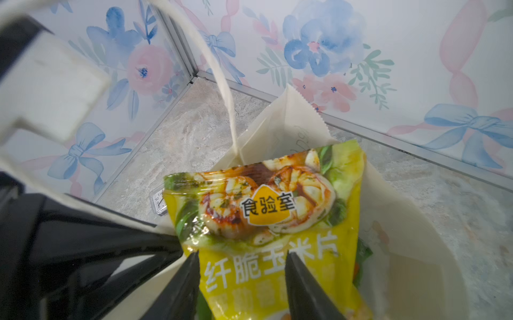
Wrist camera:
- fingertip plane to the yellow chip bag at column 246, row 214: 2.2 cm
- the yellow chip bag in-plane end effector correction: 0.3 cm right / 1.1 cm up
